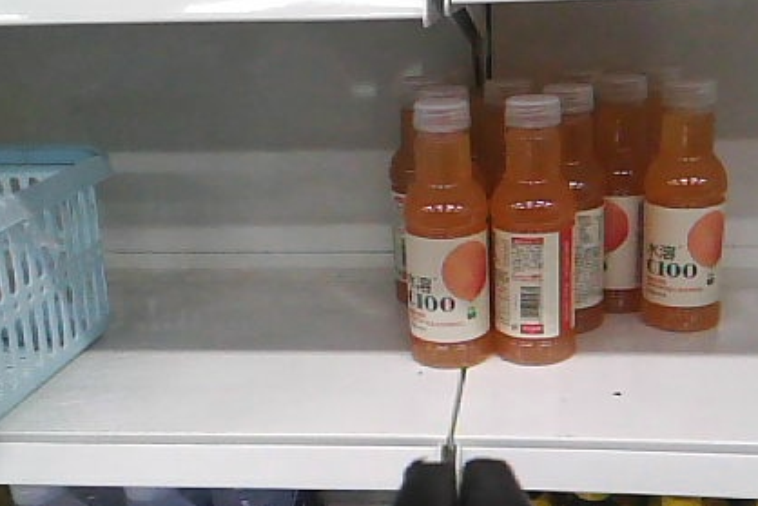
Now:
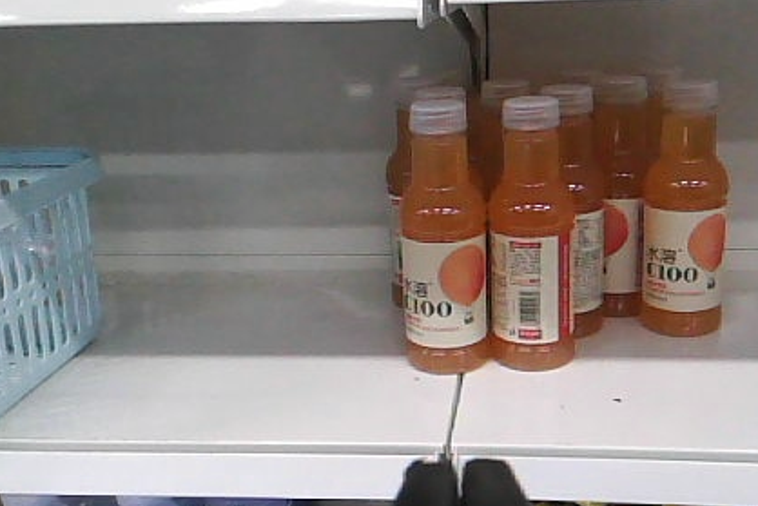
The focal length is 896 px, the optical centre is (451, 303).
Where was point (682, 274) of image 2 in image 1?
[681, 270]
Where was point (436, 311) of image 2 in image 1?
[439, 306]
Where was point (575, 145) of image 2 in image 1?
[576, 143]
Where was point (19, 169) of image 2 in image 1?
[28, 167]
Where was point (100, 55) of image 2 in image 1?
[108, 54]
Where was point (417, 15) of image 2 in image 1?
[422, 14]
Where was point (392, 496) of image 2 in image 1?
[396, 491]
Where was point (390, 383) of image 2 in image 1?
[394, 377]
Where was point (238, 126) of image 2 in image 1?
[243, 124]
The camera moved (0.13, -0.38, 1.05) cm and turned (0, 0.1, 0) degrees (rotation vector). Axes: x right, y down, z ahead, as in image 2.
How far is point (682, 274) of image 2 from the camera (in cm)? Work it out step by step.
Same point in image 1: (681, 270)
Lens distortion: small
Without the rotation = (681, 270) rotated by (0, -0.1, 0) degrees = (679, 270)
Parallax in y = 270 - 274 = -4 px, too small to triangulate
Estimated depth: about 69.9 cm
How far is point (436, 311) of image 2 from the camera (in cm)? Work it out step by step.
Same point in image 1: (439, 306)
Lens distortion: small
Without the rotation = (439, 306) rotated by (0, -0.1, 0) degrees = (437, 306)
Parallax in y = 306 - 311 = -5 px, too small to triangulate
Estimated depth: about 65.4 cm
